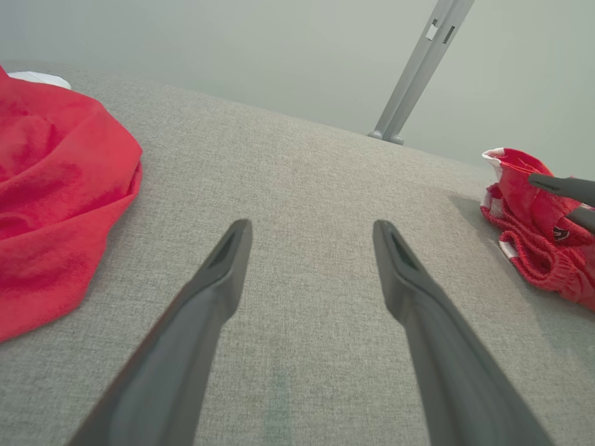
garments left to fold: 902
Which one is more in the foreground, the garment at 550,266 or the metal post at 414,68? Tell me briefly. I'd say the garment.
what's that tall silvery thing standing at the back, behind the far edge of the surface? a metal post
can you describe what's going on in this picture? two dark gripper fingers reach out over a grey, fabric-like surface. there's a piece of red cloth on the left and a bunched-up red one with white trim on the right, where other dark fingers poke in from the edge. behind the surface there's a plain pale wall and a metal post.
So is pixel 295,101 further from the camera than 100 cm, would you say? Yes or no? No
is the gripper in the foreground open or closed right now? it's open, with a wide gap between the two fingers.
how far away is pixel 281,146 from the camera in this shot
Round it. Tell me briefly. I'd say 32 cm.
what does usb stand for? universal serial bus
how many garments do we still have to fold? there are 902 garments left to fold.
